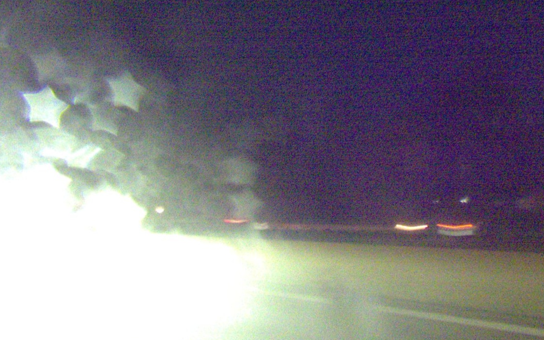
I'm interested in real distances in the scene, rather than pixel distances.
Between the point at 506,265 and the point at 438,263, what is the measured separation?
941 millimetres

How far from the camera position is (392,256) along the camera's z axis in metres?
7.69

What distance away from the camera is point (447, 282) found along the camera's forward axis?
7.02 metres

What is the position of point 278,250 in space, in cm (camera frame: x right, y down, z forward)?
(12, 151, 924)

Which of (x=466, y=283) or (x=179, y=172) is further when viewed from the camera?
(x=466, y=283)

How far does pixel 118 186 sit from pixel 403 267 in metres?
5.44

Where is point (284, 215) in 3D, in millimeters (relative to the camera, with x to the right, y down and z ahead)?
(900, 3300, 35923)

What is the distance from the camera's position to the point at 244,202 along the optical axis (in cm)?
3614

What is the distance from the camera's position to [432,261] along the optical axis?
721 centimetres

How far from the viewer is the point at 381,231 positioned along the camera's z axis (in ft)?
36.2

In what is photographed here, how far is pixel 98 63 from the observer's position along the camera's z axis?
5.07 feet

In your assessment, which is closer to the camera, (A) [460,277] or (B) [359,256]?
(A) [460,277]

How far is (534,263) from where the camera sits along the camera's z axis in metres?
6.31

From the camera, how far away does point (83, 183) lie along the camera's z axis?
3.51 meters

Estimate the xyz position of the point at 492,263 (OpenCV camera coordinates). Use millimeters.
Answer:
(3044, 1256, 6669)

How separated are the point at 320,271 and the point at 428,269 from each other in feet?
6.50

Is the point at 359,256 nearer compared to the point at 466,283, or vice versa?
the point at 466,283

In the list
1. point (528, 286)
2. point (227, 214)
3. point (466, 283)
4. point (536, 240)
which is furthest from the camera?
point (227, 214)

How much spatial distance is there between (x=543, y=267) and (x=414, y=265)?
69.4 inches

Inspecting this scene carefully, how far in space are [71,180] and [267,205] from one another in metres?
32.9

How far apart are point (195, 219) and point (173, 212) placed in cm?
3273

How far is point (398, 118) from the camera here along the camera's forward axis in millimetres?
46974

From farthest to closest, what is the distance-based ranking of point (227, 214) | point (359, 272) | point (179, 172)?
point (227, 214)
point (359, 272)
point (179, 172)
